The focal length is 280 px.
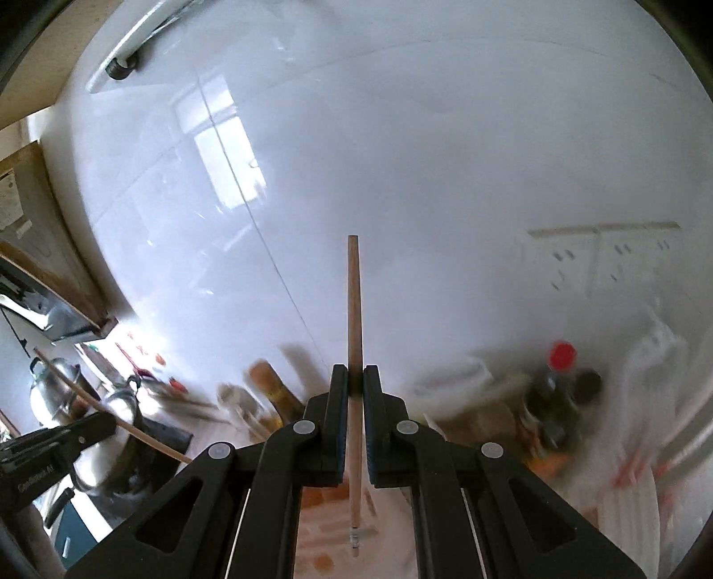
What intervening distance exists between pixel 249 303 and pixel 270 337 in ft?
0.20

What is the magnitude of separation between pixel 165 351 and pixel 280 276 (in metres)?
0.37

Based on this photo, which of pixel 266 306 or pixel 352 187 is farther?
pixel 266 306

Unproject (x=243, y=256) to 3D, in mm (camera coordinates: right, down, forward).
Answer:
(-125, -52, 285)

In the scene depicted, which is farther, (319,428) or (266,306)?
(266,306)

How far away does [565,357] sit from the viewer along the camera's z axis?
229 millimetres

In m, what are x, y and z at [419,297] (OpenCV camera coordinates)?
(0.066, -0.006, 0.282)

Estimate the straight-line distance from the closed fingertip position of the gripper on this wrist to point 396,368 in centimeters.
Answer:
24.0

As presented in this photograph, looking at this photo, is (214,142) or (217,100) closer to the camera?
(217,100)

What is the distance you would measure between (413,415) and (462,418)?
6.9 cm

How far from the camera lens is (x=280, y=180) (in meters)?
0.23

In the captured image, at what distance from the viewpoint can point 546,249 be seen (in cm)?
21.9

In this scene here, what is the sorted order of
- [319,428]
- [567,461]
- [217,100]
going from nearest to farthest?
[319,428]
[217,100]
[567,461]

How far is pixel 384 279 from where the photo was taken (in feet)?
0.91

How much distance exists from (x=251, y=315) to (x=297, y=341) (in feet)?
0.23

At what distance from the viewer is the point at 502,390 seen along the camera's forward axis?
32.3 cm

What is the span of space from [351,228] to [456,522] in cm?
23.7

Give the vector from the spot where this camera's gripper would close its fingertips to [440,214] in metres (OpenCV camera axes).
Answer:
(0.073, -0.115, 0.095)

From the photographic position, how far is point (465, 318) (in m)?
0.29

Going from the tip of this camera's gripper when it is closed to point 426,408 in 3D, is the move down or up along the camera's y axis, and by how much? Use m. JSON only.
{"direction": "down", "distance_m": 0.097}

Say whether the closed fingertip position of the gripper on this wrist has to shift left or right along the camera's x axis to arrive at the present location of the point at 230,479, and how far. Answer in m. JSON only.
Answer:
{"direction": "left", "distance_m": 0.036}

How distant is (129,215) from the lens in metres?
0.27

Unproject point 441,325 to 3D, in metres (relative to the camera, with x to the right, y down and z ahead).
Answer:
(0.097, 0.025, 0.300)

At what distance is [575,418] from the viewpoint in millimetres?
199

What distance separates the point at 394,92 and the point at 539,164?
135mm

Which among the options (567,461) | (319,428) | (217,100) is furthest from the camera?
(567,461)

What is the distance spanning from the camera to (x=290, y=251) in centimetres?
27.3
